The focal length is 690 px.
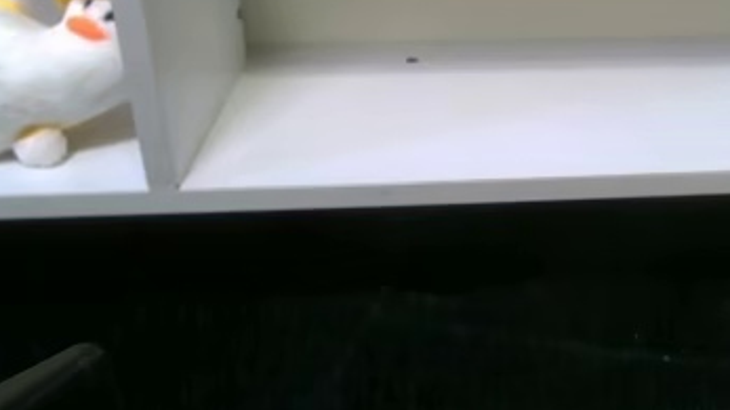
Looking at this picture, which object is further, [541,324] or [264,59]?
[264,59]

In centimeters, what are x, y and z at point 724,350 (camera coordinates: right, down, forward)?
(17.8, 7.2, 32.8)

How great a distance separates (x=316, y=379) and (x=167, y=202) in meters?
0.107

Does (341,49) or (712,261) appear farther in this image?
(341,49)

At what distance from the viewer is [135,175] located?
330 mm

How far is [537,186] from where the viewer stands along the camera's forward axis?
1.015 ft

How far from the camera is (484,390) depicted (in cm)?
32.2

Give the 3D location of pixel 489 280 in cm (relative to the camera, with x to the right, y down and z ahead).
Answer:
(7.1, 4.3, 39.0)

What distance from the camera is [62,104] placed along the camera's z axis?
1.086ft

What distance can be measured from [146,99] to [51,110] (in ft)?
0.196

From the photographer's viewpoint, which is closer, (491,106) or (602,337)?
(602,337)

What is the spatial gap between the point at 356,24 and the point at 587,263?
223 millimetres

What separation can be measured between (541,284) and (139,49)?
0.240 metres

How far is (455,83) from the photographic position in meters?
0.413

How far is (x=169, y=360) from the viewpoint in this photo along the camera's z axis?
35.7 centimetres

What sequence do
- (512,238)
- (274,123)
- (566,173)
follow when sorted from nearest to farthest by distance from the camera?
(566,173) → (274,123) → (512,238)

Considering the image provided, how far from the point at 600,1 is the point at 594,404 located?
0.280 m

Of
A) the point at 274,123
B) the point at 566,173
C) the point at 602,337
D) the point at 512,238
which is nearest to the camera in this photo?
the point at 566,173

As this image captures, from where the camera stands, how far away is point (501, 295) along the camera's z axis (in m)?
0.379

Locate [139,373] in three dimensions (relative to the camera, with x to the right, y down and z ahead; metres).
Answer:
(-0.106, 0.080, 0.352)

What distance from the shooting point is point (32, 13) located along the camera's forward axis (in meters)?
0.396

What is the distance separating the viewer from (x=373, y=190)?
313mm

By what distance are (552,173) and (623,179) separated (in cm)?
3.3
